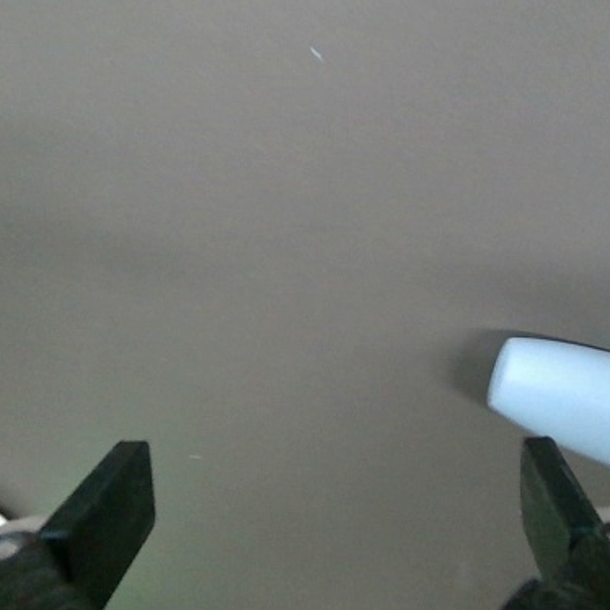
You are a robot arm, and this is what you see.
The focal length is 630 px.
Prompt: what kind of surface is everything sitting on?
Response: it's a plain, smooth, grayish-brown surface.

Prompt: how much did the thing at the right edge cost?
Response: can't tell from the photo

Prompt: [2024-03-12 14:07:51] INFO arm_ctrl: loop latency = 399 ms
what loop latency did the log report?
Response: 399 ms

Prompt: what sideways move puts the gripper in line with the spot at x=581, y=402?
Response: 5.7 inches to the right.

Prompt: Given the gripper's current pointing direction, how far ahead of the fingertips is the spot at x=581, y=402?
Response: Approximately 9.8 inches.

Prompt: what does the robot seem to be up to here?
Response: maybe reaching for an object

